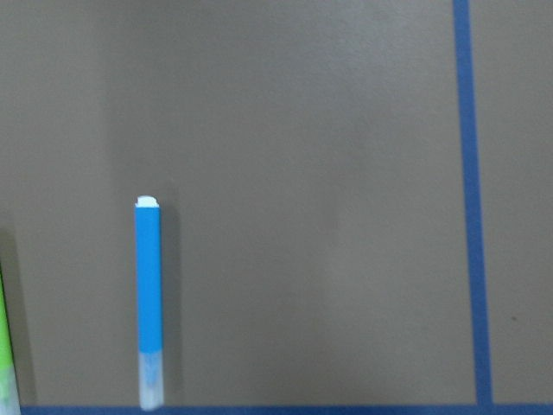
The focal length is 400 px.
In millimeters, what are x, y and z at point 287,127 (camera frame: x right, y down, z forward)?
(7, -50, 252)

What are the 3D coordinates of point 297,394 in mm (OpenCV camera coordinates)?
(13, 119, 251)

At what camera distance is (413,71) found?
0.245 metres

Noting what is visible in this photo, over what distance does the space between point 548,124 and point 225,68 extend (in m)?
0.201

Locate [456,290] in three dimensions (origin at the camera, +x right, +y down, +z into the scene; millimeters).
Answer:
(110, 52, 244)

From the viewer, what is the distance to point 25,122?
0.265m

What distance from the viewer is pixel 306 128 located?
251 millimetres

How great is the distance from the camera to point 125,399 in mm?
261

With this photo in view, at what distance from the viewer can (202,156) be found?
256mm

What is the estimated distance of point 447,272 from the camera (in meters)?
0.244

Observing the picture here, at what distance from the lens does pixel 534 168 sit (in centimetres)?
24.0

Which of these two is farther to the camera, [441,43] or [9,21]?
[9,21]

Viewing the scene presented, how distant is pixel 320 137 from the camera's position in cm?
25.0

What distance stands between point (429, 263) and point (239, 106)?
154 mm

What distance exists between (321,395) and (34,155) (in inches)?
9.58

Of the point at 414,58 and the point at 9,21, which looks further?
the point at 9,21

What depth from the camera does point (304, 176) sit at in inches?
9.88

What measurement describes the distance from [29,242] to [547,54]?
348 mm

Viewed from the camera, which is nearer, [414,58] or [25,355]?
[414,58]

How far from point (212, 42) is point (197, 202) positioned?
0.338 feet

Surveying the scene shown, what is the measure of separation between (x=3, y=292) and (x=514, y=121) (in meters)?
0.350
